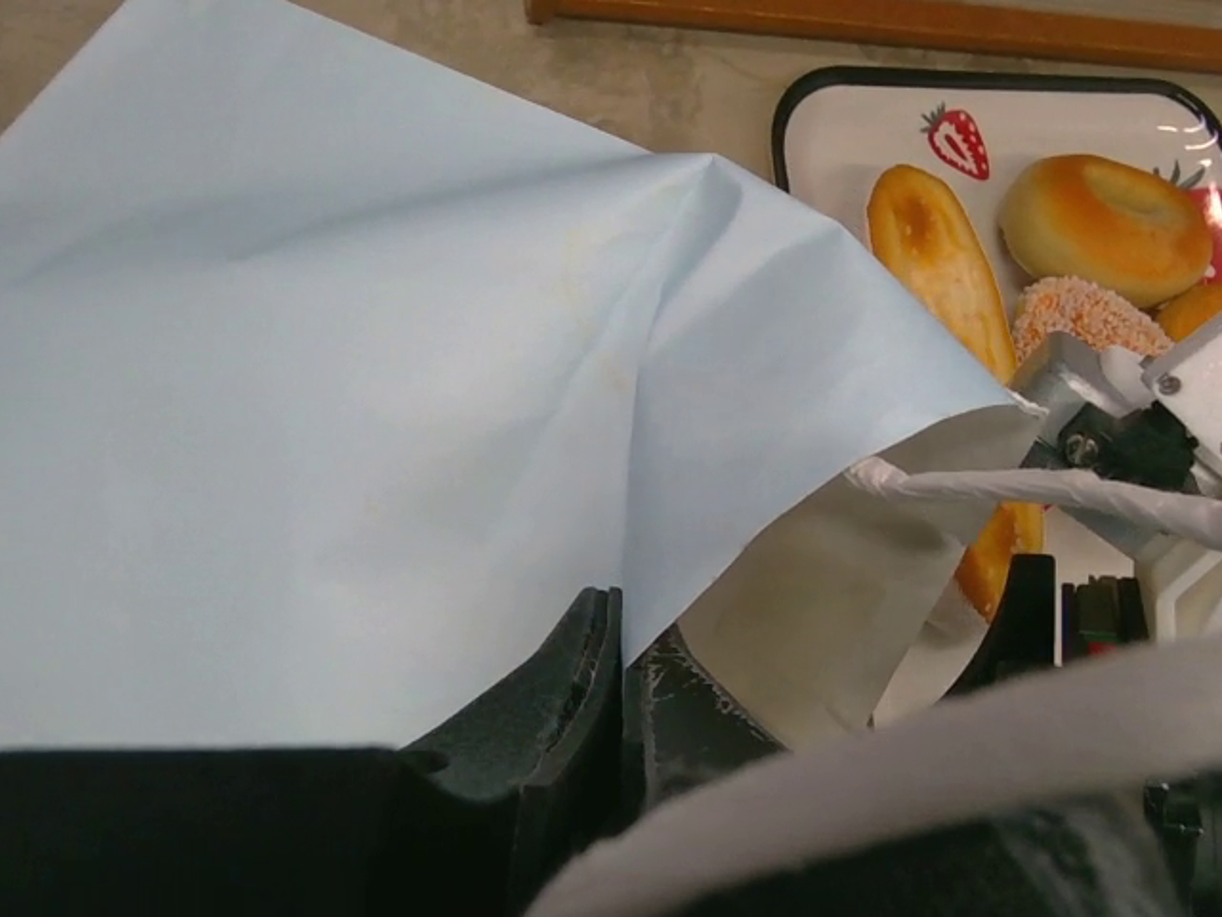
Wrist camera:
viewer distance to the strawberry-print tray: 41.4 centimetres
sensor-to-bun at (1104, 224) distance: 36.1 centimetres
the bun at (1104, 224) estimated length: 9.7 centimetres
